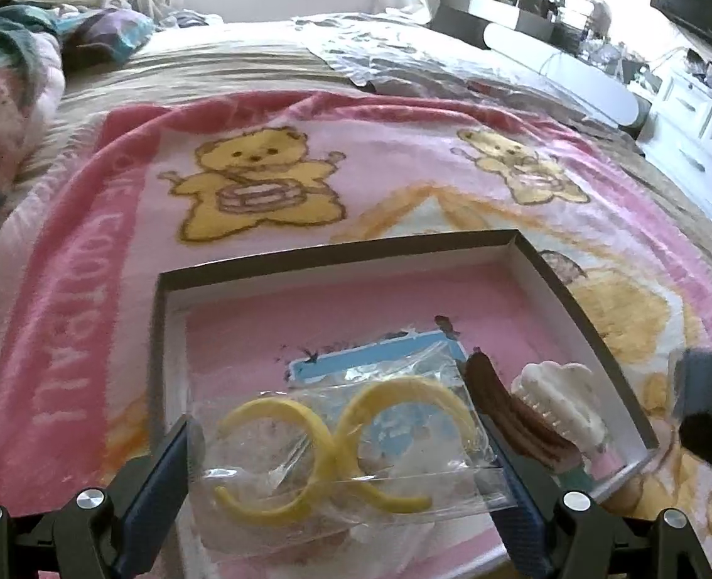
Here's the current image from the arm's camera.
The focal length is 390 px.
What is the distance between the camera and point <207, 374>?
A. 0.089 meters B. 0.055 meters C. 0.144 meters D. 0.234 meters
D
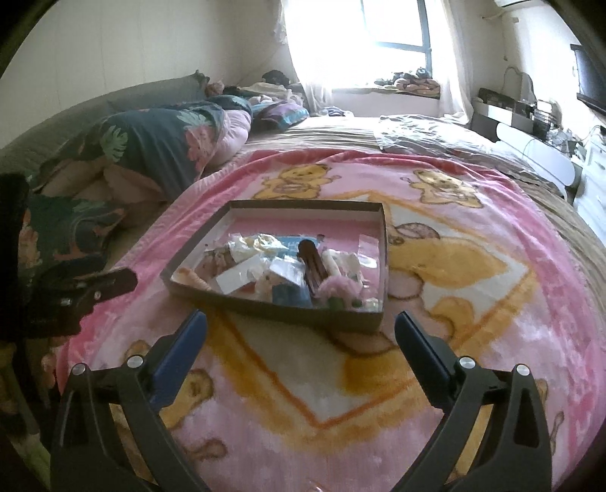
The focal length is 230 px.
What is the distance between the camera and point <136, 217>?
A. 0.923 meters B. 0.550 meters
B
